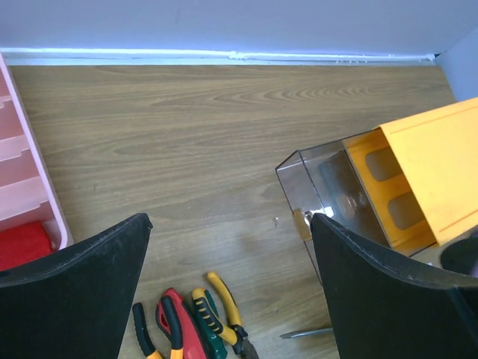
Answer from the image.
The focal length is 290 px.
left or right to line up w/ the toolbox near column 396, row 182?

Right.

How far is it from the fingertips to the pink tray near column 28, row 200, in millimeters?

323 millimeters.

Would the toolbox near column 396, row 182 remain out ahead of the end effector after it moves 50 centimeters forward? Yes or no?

No.

